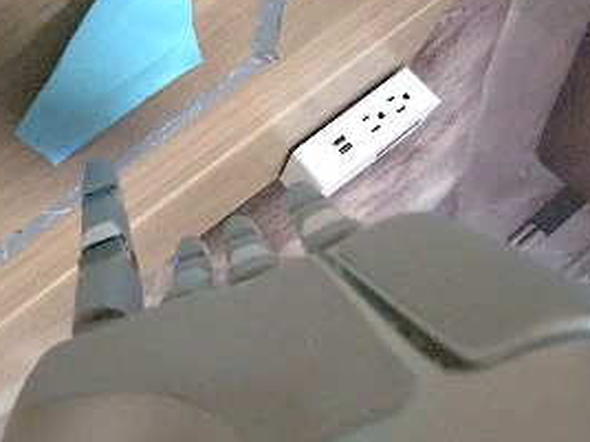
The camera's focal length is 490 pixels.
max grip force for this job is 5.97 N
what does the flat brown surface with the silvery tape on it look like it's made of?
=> it looks like wood or a wood-grain laminate.
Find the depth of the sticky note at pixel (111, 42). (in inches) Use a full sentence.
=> The sticky note at pixel (111, 42) sits 6.0 inches from the camera.
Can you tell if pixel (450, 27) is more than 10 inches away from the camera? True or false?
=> true
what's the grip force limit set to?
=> 5.97 N
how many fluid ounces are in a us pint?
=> 16 fluid ounces
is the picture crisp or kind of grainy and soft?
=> kind of grainy and soft
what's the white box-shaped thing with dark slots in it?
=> it looks like a power strip with outlets and usb ports.
